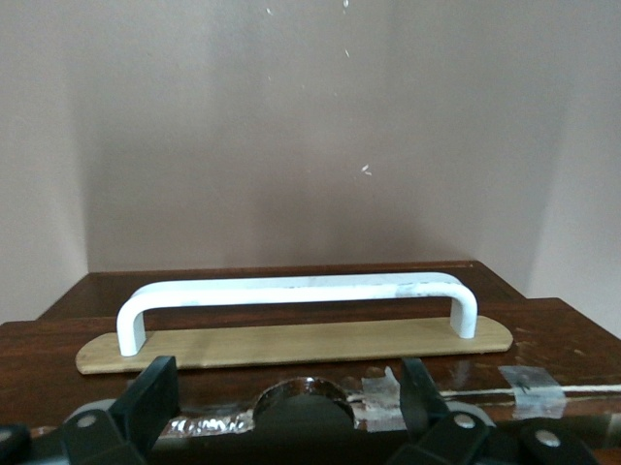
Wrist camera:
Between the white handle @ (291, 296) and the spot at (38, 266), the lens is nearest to the white handle @ (291, 296).
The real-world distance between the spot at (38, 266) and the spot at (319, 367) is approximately 0.274 m.
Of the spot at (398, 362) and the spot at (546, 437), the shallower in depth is the spot at (546, 437).
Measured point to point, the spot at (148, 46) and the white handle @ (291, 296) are 0.215 m apart.
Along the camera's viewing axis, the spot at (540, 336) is 0.201 m out.
